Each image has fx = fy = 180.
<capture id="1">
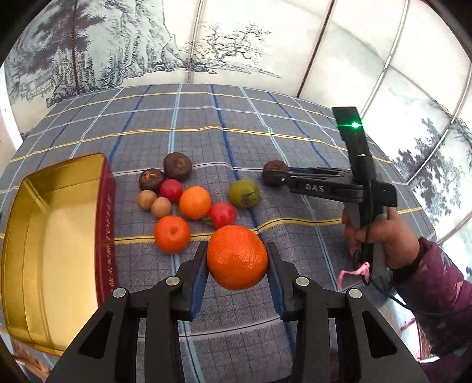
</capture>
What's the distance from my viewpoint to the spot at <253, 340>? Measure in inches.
5.5
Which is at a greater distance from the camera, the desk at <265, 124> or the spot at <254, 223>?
desk at <265, 124>
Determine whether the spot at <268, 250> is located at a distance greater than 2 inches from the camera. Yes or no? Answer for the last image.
yes
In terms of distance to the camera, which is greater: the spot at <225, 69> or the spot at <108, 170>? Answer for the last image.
spot at <225, 69>
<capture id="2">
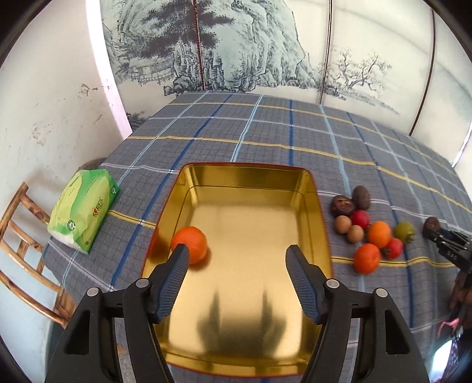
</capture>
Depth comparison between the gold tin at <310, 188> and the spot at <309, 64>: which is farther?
spot at <309, 64>
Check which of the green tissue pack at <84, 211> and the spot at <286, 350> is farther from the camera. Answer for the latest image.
green tissue pack at <84, 211>
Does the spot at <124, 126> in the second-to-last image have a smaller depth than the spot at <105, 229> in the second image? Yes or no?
no
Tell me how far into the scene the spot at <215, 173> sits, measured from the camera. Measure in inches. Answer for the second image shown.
9.8
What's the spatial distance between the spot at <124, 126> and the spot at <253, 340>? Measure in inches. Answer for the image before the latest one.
16.2
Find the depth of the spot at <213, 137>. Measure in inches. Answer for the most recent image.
14.6
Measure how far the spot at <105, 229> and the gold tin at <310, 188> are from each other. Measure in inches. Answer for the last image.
12.1
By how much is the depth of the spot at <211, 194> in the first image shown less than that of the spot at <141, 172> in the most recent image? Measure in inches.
2.6
